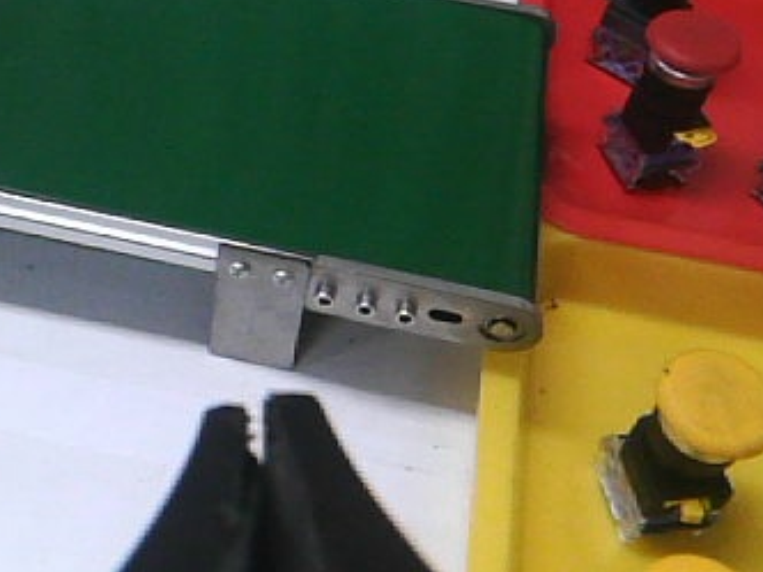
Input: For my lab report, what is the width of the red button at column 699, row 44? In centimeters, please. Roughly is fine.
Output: 4 centimeters
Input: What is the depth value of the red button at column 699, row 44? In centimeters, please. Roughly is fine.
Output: 46 centimeters
